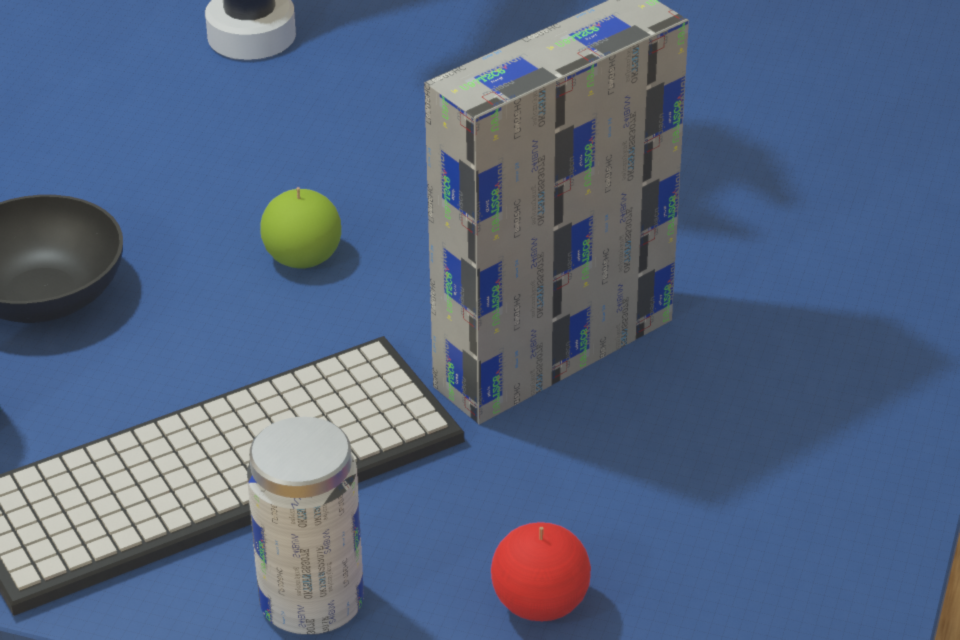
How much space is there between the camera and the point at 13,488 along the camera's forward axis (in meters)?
1.694

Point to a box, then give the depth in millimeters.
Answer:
(553, 201), 1689 millimeters

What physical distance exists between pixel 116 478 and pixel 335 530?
233 mm

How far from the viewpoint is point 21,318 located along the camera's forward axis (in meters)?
1.829

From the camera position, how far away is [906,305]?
1874mm

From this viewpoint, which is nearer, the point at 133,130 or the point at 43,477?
the point at 43,477

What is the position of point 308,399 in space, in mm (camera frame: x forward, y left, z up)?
(1767, 130, -60)

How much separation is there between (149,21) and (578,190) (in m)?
0.669

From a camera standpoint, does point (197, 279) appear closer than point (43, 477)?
No

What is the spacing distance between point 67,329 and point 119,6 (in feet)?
1.594

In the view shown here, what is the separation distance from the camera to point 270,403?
176.3 cm

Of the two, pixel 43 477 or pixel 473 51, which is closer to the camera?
pixel 43 477

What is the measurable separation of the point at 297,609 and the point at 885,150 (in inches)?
29.44

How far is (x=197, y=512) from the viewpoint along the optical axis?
5.488 feet

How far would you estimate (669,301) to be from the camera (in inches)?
72.68

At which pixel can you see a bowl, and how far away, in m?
[54, 256], 1.924 m

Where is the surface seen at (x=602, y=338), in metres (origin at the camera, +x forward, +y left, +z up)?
(1.813, -0.095, -0.014)

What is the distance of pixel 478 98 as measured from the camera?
1.607 m

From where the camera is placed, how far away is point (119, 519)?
1668 millimetres
